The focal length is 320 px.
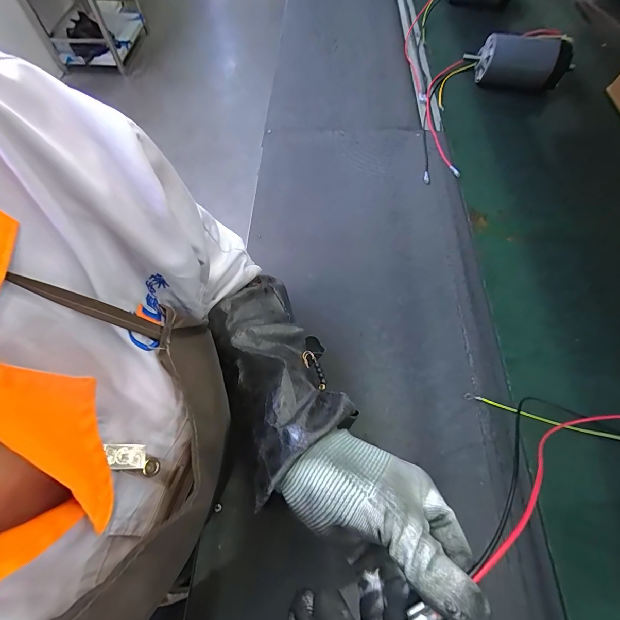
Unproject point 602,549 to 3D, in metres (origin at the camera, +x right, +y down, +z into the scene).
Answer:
(0.287, 0.235, 0.313)

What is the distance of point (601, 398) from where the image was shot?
1.239ft

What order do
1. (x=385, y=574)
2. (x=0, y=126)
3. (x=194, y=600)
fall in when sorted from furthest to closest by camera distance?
1. (x=194, y=600)
2. (x=385, y=574)
3. (x=0, y=126)

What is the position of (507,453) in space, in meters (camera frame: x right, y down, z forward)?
(0.217, 0.157, 0.350)

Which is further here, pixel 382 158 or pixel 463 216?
pixel 382 158

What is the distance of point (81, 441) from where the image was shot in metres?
0.147

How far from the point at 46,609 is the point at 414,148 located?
2.258ft

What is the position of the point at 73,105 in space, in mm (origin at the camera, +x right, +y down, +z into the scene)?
(-116, -100, 157)

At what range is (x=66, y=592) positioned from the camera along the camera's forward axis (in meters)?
0.154

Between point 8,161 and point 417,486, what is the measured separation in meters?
0.269

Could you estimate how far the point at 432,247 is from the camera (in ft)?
1.597

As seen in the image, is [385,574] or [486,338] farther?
[486,338]

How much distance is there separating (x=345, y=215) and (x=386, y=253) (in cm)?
10.2

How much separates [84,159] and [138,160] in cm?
2.4

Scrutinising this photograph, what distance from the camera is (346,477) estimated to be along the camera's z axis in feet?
0.633

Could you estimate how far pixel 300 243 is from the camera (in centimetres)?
49.8

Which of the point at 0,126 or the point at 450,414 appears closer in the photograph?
the point at 0,126

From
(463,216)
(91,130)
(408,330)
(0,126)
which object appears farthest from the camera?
(463,216)

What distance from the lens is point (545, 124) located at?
0.768 metres

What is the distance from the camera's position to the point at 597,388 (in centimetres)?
38.5

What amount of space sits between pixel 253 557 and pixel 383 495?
20.3 cm

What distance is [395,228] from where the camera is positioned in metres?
0.506

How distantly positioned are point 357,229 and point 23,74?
16.55 inches
